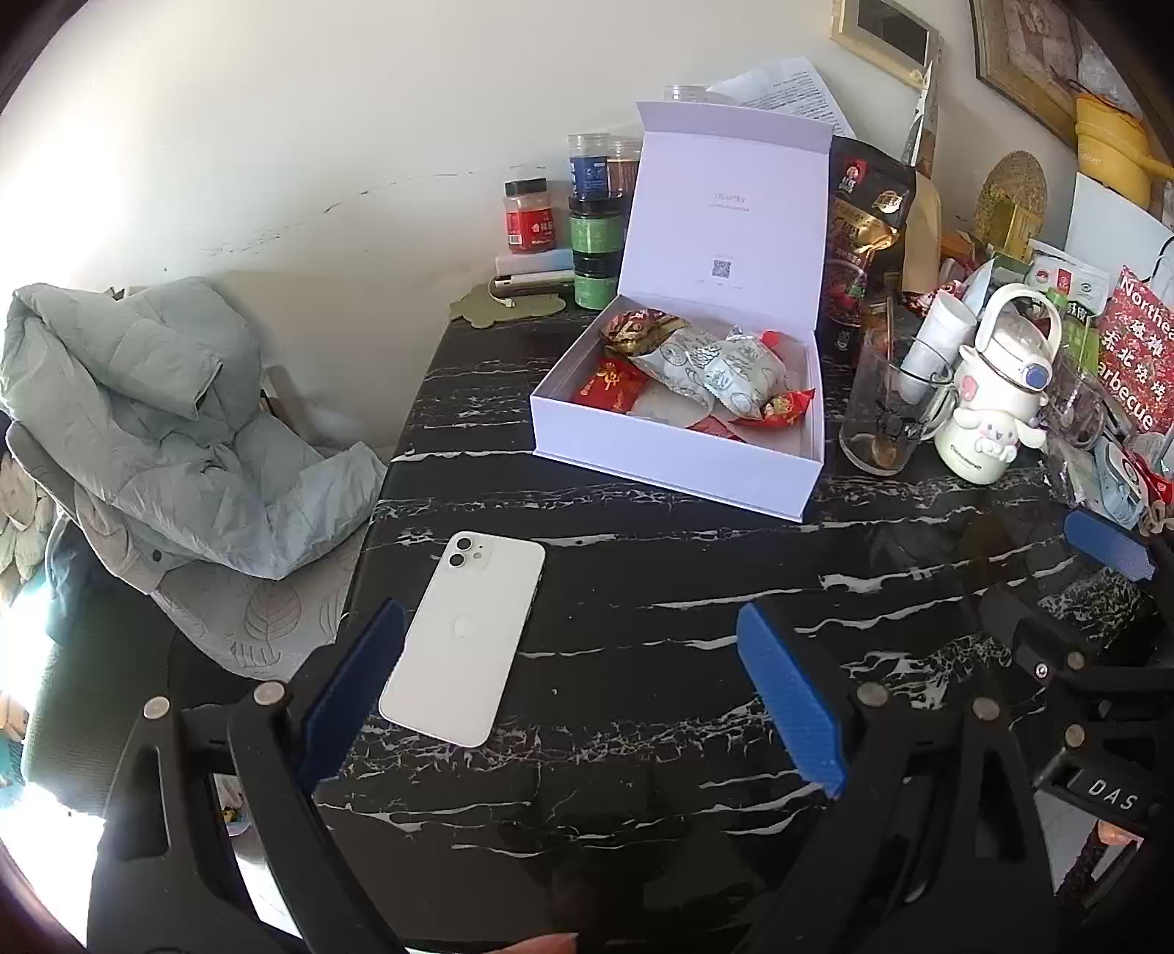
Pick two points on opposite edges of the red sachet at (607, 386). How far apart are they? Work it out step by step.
Physical size ≈ 4.5 cm
Edges: (593, 376), (633, 405)
Size in pixels = √((633 − 593)² + (405 − 376)²) = 49 px
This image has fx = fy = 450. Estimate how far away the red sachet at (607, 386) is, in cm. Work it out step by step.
Depth = focal length × physical size / size in pixels = 450 × 4.5 / 49 = 41.3 cm
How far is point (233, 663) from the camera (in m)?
0.509
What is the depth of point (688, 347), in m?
0.406
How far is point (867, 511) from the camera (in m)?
0.312
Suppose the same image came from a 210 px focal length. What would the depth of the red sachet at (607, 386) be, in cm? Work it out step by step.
Depth = focal length × physical size / size in pixels = 210 × 4.5 / 49 = 19.3 cm
